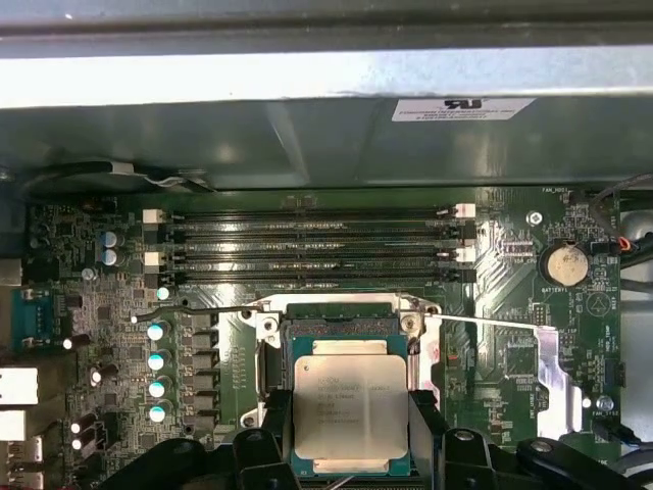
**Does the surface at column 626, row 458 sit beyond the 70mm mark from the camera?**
yep

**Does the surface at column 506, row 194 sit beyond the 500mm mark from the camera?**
nope

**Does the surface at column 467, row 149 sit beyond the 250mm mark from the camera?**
nope

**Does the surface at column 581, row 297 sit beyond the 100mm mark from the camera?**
yep

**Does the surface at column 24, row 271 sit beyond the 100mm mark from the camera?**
yep

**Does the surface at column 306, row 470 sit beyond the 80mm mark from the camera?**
yep

